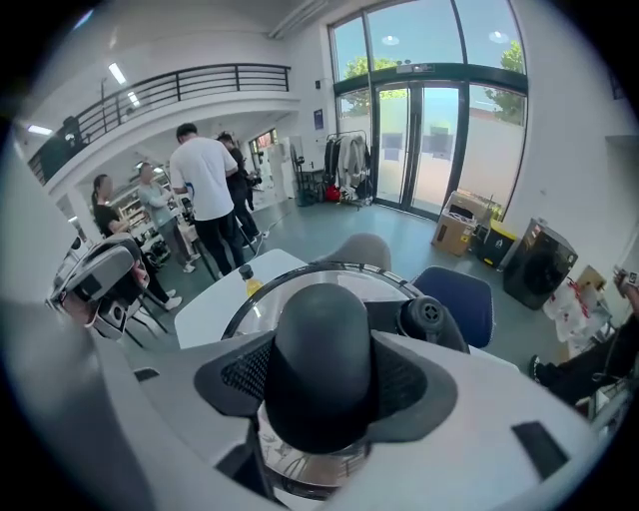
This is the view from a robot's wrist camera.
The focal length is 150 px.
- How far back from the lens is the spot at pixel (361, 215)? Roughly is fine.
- I'd estimate 3.5 meters.
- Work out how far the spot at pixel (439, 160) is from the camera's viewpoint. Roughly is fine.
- The depth is 2.3 meters.
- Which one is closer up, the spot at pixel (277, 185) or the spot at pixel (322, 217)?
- Closer: the spot at pixel (322, 217)
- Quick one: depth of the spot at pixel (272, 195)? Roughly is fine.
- Its depth is about 5.7 meters.
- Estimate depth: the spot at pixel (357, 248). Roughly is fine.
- About 0.9 meters from the camera.
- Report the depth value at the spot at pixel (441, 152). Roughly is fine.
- Depth: 2.2 meters.
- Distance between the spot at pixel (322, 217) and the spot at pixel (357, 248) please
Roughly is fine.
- About 2.9 meters, straight-line.
